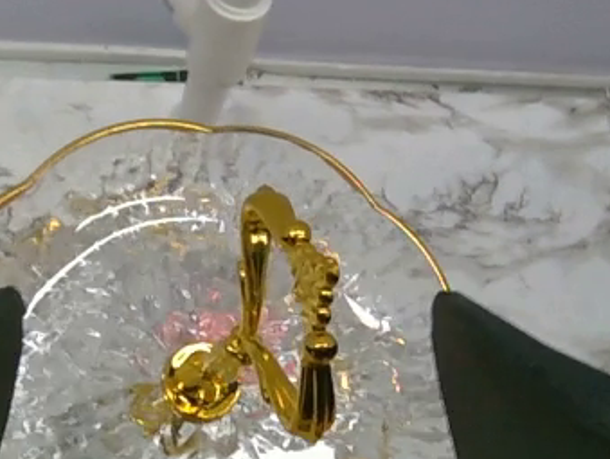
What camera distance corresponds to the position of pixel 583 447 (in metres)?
0.083

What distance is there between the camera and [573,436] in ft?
0.280

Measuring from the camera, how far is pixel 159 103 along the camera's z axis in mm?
495

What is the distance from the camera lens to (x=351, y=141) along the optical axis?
0.527 m

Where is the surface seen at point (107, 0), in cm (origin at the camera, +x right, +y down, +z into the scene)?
(-13.4, -15.4, 46.5)

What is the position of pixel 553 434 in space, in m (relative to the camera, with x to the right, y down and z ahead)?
(0.031, 0.026, 0.091)

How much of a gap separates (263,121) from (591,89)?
29.0 centimetres

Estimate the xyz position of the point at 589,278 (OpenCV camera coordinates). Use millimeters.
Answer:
(211, 36, 541)

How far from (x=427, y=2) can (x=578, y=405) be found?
18.21 inches

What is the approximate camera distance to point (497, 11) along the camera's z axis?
529mm

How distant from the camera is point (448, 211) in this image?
52.8 centimetres

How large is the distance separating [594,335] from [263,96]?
0.297 metres

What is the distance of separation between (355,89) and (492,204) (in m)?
0.135

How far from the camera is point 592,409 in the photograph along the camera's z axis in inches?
3.43

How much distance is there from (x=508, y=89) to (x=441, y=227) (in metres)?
0.145

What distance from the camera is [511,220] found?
54.0cm

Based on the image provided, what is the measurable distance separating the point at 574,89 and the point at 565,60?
0.025 meters

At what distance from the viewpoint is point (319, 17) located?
0.509 metres
